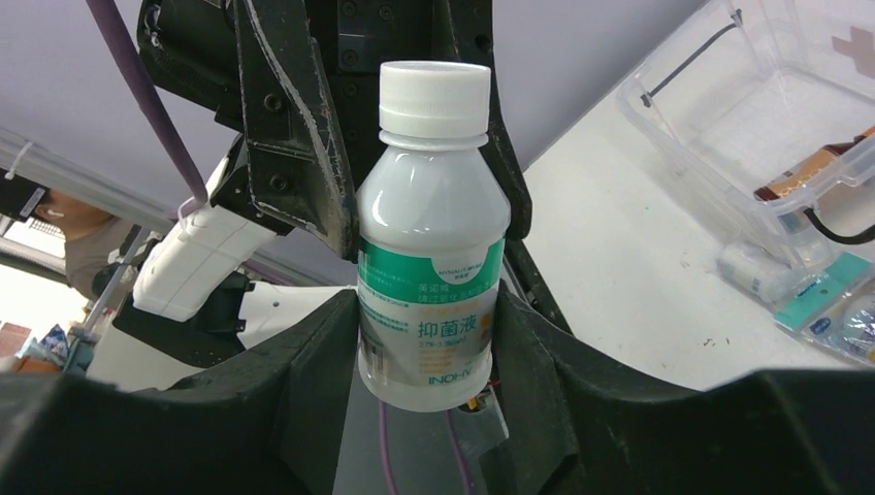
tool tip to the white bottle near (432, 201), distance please Roughly 4.9cm.
